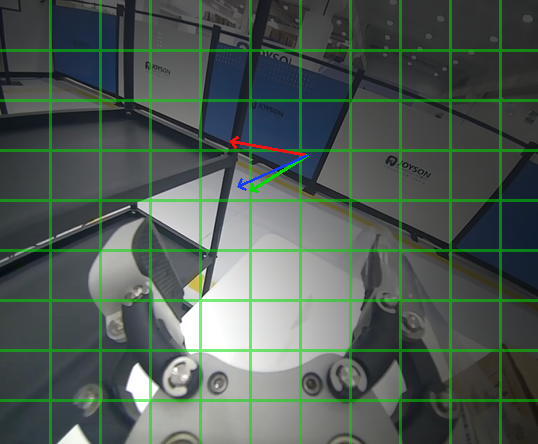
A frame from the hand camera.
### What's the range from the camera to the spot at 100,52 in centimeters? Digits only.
248

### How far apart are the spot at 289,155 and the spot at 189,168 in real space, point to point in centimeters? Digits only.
210

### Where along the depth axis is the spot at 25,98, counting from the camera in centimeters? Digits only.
211

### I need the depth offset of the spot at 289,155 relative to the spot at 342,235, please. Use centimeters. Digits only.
47

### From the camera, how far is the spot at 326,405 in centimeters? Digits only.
5

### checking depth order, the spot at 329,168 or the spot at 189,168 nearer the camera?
spot at 189,168

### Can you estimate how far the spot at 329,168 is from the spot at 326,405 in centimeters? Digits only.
241

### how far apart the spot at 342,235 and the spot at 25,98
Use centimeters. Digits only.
352

